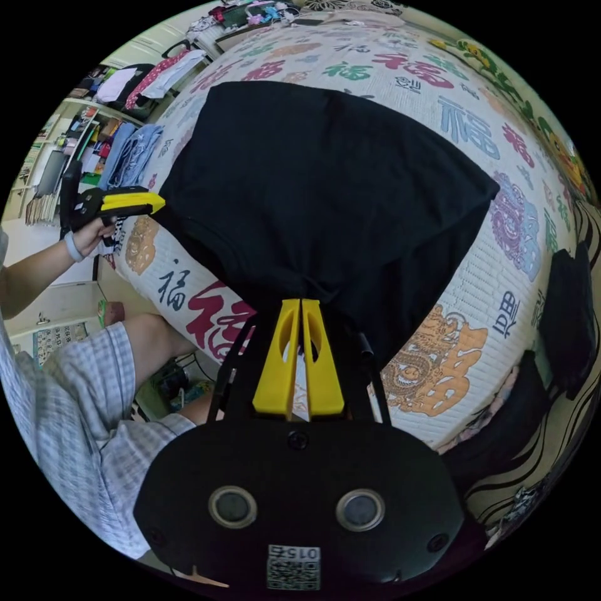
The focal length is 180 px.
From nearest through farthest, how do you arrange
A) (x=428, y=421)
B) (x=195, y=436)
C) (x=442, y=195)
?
(x=195, y=436)
(x=442, y=195)
(x=428, y=421)

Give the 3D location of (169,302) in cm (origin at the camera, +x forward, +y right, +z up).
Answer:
(30.6, -27.9, 0.5)

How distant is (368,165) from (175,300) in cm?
40.6

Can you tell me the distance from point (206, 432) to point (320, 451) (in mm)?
37

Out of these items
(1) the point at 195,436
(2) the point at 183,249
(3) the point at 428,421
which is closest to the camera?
(1) the point at 195,436

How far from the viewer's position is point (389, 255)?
19.6 cm

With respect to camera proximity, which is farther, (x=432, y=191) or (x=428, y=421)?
(x=428, y=421)

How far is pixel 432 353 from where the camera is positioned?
7.90 inches

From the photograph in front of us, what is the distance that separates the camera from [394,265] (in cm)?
20.0

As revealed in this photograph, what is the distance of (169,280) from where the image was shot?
11.99 inches

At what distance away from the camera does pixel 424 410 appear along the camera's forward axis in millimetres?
213

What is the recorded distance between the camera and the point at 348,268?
206mm

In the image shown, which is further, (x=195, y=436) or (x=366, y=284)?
(x=366, y=284)

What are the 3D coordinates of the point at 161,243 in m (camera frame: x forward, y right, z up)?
(0.310, -0.320, 0.139)

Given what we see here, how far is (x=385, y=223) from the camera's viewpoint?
7.45 inches

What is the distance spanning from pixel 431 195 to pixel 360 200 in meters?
0.100

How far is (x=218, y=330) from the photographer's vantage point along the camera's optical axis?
0.916ft

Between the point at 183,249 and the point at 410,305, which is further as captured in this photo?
the point at 183,249

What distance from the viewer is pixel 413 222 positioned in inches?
7.17

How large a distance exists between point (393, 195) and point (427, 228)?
0.061 m

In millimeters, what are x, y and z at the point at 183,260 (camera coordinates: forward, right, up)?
(294, -235, 87)

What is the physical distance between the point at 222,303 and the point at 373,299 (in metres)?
0.233

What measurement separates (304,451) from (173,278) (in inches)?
15.08
